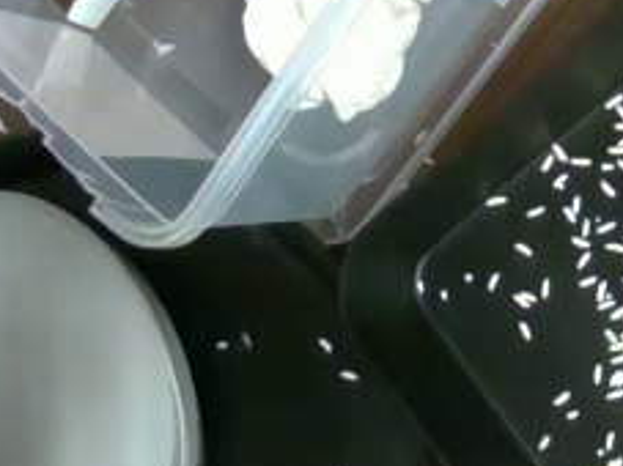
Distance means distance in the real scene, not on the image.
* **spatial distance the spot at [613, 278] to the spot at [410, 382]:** 7.8 centimeters
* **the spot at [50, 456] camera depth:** 39.9 centimeters
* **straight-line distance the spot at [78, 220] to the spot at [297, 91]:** 18.2 centimeters
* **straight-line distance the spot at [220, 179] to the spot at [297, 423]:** 13.5 centimeters
